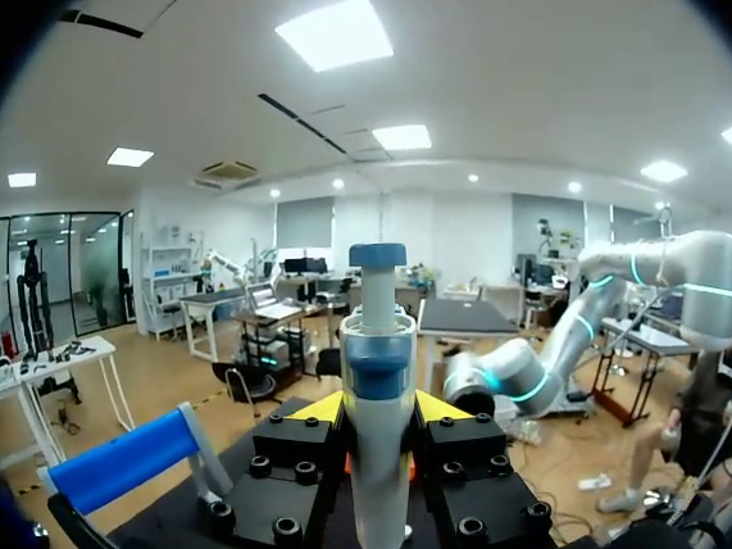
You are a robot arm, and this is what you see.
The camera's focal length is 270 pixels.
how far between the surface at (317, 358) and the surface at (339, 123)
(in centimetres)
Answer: approx. 263.0 centimetres
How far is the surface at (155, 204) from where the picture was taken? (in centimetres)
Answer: approx. 349.1 centimetres
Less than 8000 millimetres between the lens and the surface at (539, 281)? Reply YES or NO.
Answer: YES
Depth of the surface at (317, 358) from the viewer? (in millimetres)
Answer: approx. 3041 millimetres
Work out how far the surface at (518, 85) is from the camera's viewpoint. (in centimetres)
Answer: approx. 152.7 centimetres
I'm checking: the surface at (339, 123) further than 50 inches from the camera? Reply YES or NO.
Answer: YES
